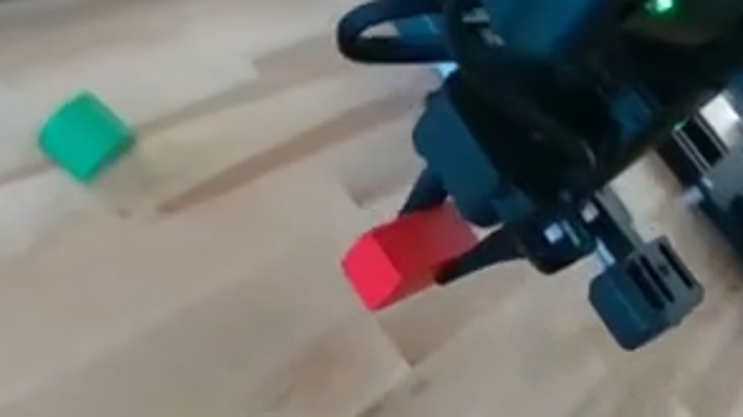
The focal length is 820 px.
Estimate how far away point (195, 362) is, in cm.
37.9
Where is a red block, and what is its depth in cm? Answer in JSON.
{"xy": [398, 256], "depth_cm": 35.4}
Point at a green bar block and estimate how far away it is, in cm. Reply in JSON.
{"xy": [89, 135], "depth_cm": 38.3}
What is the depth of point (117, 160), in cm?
40.5
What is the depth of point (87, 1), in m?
0.44
